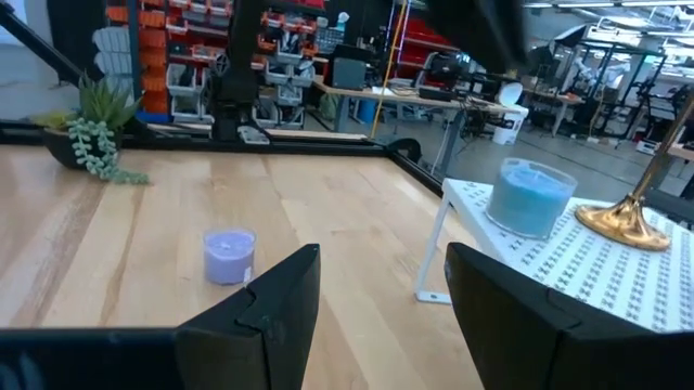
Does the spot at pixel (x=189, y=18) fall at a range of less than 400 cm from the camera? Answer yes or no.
yes

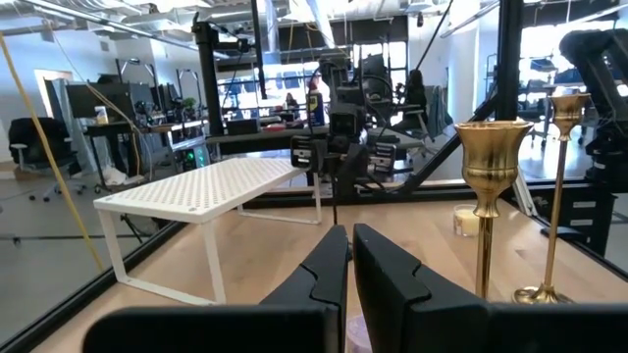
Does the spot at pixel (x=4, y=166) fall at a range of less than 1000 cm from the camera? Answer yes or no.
yes

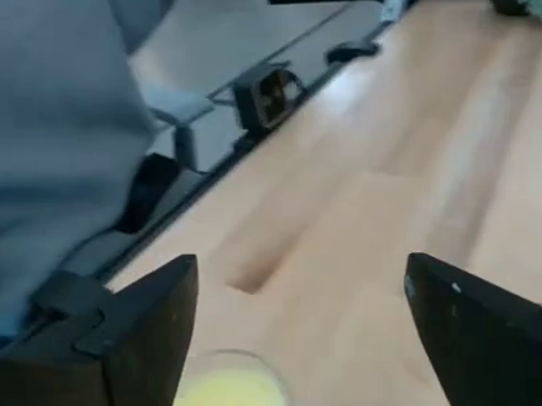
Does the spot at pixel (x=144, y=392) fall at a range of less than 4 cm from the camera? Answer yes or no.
no

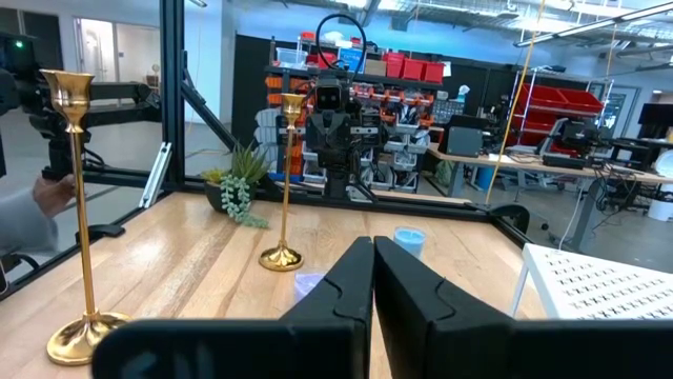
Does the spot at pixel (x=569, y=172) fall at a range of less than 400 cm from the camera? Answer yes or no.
yes

